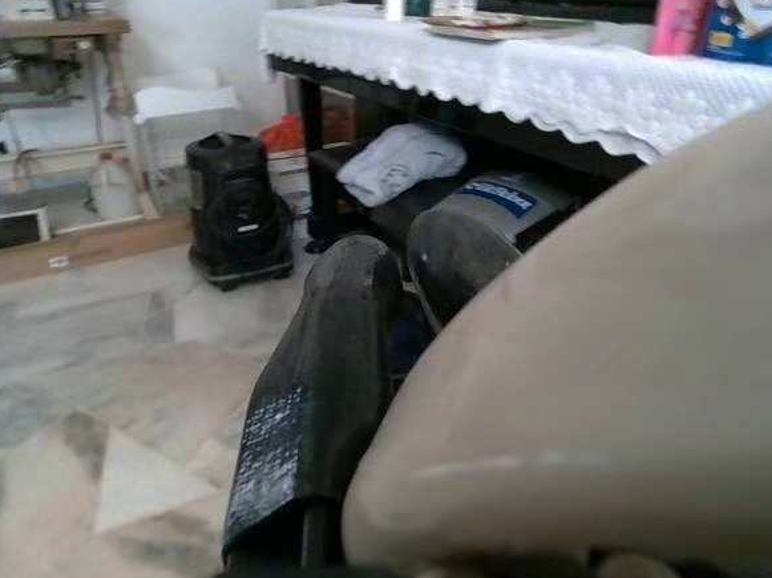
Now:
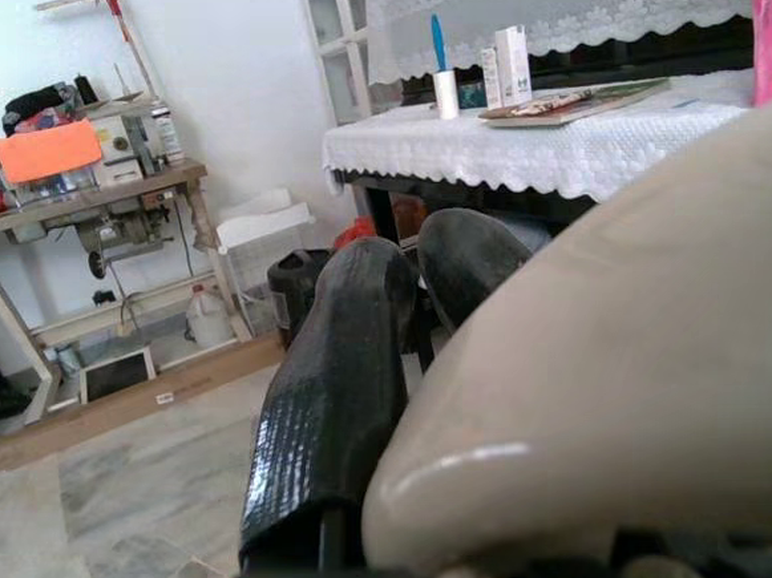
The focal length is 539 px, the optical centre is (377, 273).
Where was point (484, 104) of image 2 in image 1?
[429, 13]
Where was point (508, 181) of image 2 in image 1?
[436, 89]
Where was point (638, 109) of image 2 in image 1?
[562, 41]
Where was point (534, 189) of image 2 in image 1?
[458, 100]
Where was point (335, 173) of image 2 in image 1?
[270, 58]
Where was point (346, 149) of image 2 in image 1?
[284, 34]
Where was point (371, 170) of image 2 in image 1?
[307, 60]
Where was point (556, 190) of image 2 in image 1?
[476, 104]
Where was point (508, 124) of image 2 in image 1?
[446, 32]
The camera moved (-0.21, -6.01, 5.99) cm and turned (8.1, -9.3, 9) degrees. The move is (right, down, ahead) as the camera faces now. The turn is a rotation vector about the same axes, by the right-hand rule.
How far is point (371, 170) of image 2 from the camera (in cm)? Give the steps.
Match in image 1: (307, 60)
Lens distortion: small
Corrected for the turn = (307, 60) rotated by (-8.1, 9.3, -9) degrees = (371, 152)
Parallax in y = 152 - 170 = -18 px
Pixels from centre = 152 - 273 = -121 px
Depth = (focal length · move down - pixels from centre · move ahead) / parallax = (539 · (-6.01) - (-121) · 5.99) / (-18) = (-3239.39 - (-724.79)) / (-18) = -2514.6 / (-18) = 139.7 cm
